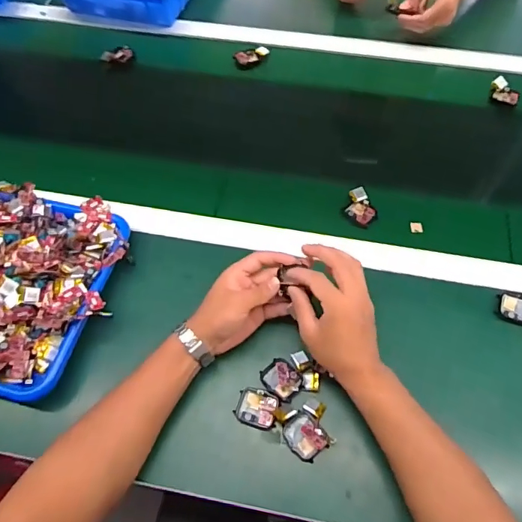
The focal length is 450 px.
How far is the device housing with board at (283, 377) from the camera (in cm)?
51.4
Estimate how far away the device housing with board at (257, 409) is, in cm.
50.1
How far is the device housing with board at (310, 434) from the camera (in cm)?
48.7
